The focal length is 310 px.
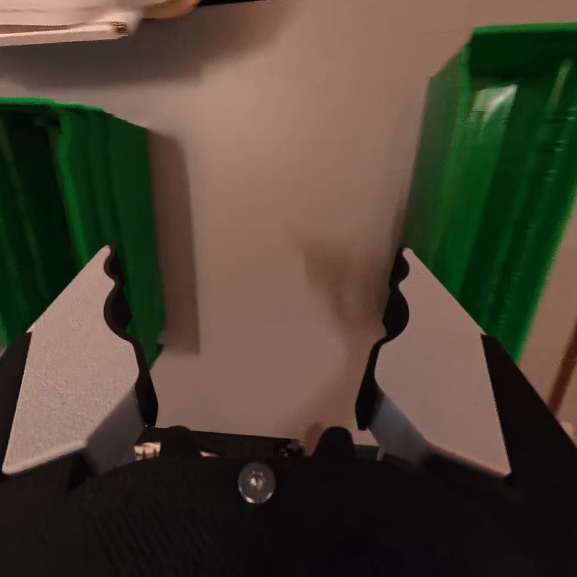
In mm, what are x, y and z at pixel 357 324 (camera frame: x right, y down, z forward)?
(89, 44, 435)

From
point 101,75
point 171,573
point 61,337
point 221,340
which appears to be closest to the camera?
point 171,573

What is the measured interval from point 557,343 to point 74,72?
0.667 meters

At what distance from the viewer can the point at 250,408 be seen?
0.506 m

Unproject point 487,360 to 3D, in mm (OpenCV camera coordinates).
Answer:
(47, 17, 83)

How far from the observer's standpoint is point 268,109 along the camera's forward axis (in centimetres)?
32.4

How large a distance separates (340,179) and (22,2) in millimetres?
311

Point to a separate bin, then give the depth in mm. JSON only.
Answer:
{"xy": [510, 176], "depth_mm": 322}

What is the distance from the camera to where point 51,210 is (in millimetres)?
301

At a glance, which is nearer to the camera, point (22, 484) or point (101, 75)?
point (22, 484)

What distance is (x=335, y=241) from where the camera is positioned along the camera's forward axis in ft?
1.268

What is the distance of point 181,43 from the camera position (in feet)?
0.973

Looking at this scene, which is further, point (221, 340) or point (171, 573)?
point (221, 340)

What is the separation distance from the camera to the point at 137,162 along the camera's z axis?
1.010 feet

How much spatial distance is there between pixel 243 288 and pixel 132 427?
1.151ft

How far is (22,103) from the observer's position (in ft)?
0.616

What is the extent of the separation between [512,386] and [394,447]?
30mm

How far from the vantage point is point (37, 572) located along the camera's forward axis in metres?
0.040
